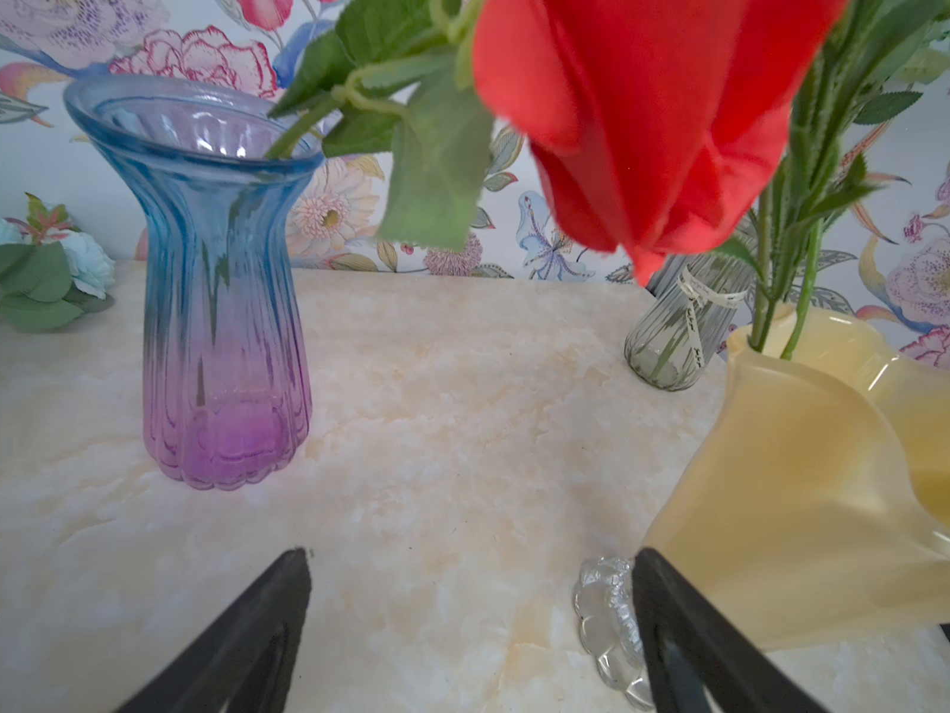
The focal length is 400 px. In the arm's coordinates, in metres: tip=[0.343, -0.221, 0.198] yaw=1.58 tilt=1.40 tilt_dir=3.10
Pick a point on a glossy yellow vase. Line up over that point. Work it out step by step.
Glossy yellow vase: at (855, 511)
Going straight down, the gripper lands: below the image
Offset right in the image: about 0.128 m
Offset up in the image: about 0.029 m
Image right, in the arm's axes = (cos(yaw), sin(yaw)) = (cos(1.58), sin(1.58)) = (-0.009, 1.000)
Image up, in the arm's axes = (-sin(yaw), cos(yaw)) = (-1.000, -0.009)
Move = offset right * image right + offset up * image up = 0.128 * (-0.009, 1.000) + 0.029 * (-1.000, -0.009) = (-0.030, 0.128) m
Target = tip + move = (0.343, -0.221) + (-0.030, 0.128) = (0.313, -0.093) m
Length of the move = sqrt((-0.030)^2 + 0.128^2) = 0.131 m
Lined up to begin with (within 0.02 m)? 0.131 >= 0.02, so no
